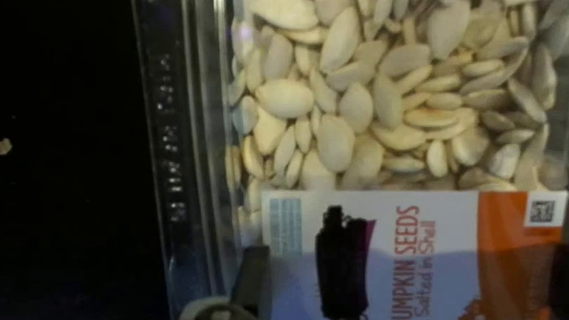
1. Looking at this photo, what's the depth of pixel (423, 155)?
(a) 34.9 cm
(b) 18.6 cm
(b)
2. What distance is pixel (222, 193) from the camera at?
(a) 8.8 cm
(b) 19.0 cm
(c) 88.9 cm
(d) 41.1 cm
(b)
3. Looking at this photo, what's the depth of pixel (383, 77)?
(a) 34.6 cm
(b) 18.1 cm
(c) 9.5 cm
(b)
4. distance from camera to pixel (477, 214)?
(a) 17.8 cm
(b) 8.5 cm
(a)
